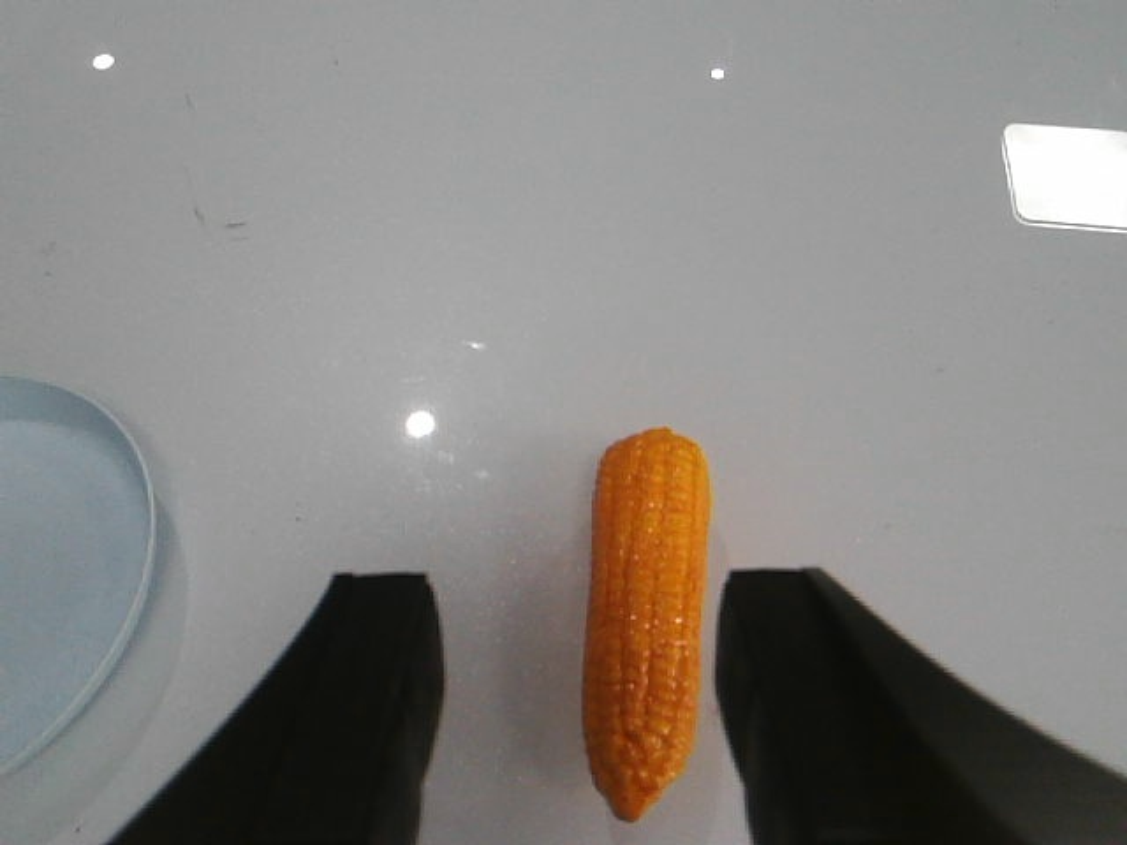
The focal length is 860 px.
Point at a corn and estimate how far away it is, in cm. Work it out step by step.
Pixel: (652, 492)
Endpoints: (586, 620), (699, 627)
Apparent span = √((699 − 586)² + (627 − 620)²) = 113 px
True span ≈ 3.8 cm
Distance = focal length × true span ÷ apparent span = 860 × 3.8 ÷ 113 = 28.9 cm
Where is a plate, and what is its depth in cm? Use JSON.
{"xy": [76, 492], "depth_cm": 36.7}
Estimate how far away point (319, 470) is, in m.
0.37
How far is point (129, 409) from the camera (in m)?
0.39
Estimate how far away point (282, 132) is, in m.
0.48
